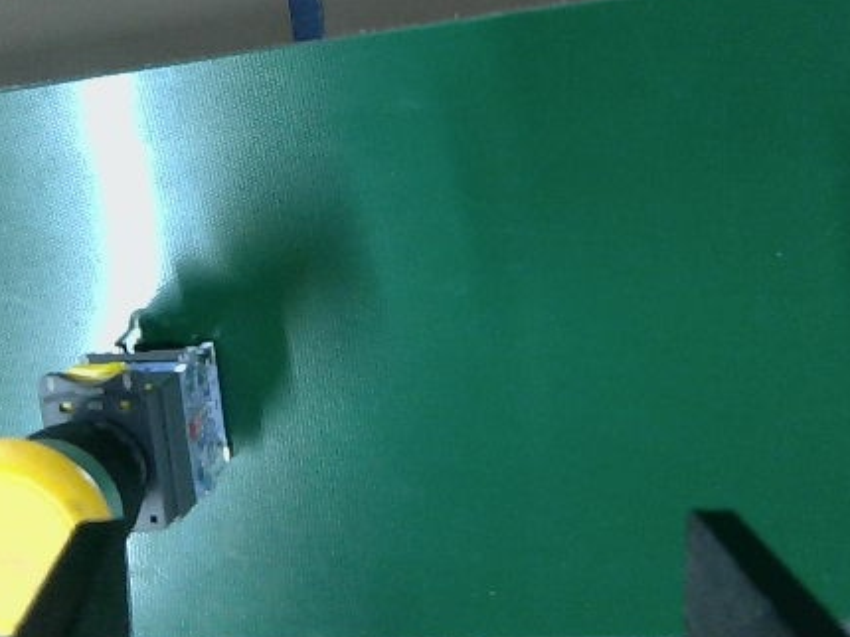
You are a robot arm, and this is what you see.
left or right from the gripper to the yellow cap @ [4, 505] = left
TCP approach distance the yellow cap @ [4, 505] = 24 mm
